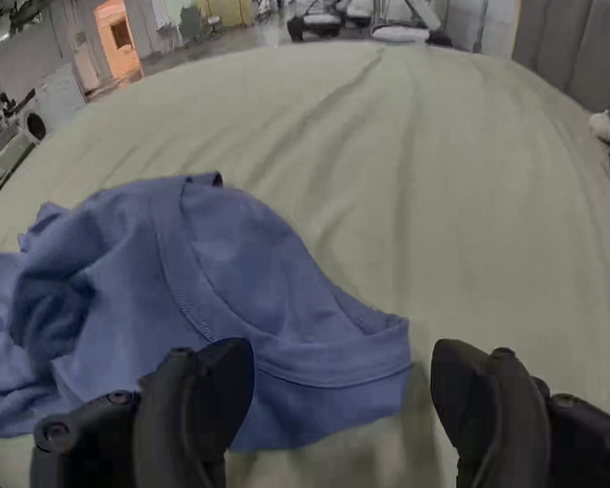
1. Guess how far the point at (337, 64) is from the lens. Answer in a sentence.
The point at (337, 64) sits 0.413 m from the camera.
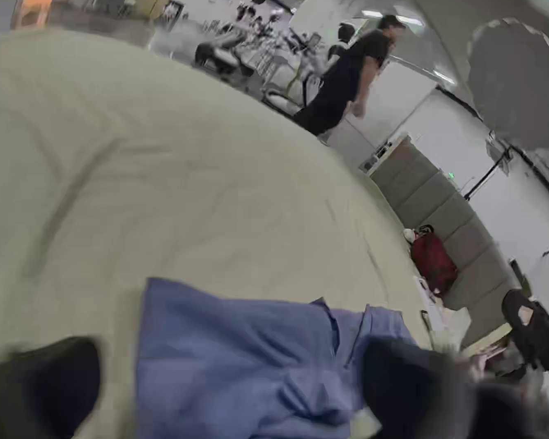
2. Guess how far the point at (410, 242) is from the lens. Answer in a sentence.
The point at (410, 242) sits 1.003 m from the camera.
